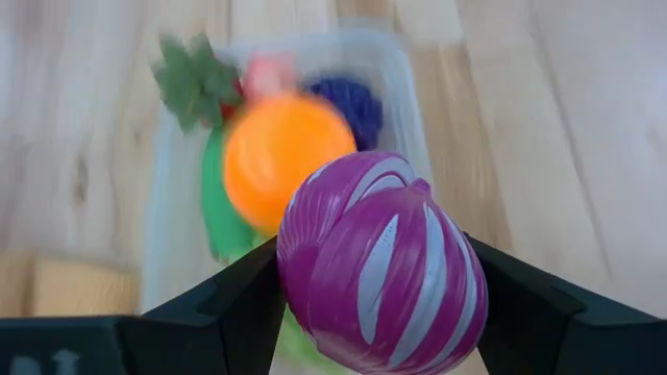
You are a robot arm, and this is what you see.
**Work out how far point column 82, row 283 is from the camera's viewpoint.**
The estimated depth of point column 82, row 283 from the camera is 180 mm.

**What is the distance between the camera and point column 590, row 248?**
Point column 590, row 248 lies at roughly 177 mm from the camera.

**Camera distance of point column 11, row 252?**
In camera coordinates, point column 11, row 252 has a depth of 176 mm.

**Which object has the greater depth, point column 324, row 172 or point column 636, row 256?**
From the camera's viewpoint, the farther of point column 324, row 172 and point column 636, row 256 is point column 636, row 256.

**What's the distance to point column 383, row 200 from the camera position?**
The distance from the camera to point column 383, row 200 is 72 mm.

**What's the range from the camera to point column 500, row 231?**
Point column 500, row 231 sits 184 mm from the camera.

